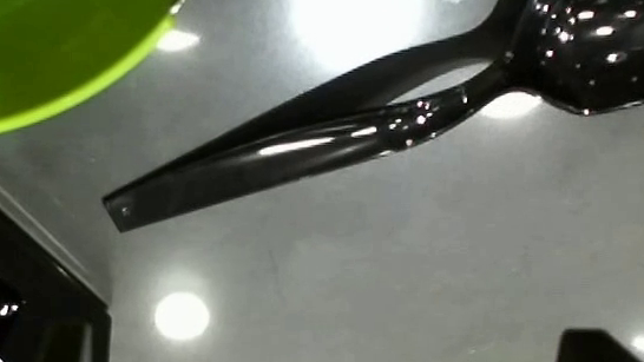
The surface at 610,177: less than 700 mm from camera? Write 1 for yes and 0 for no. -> 1
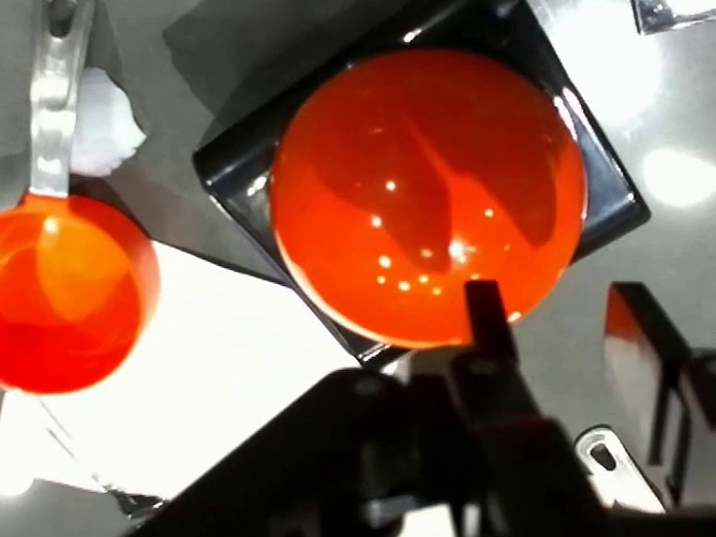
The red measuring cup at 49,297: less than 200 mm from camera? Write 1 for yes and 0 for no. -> 0
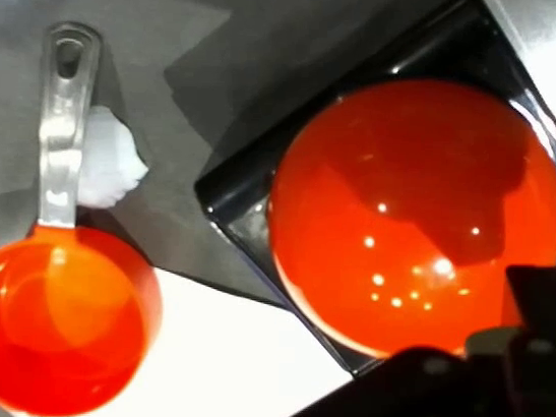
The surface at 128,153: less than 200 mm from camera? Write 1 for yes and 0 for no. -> 0
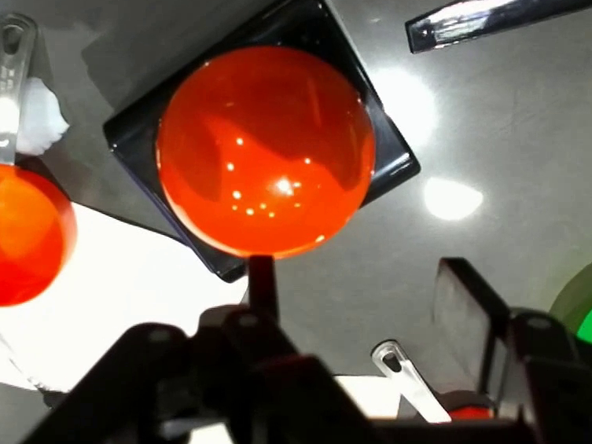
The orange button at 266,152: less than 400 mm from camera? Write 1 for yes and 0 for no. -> 1
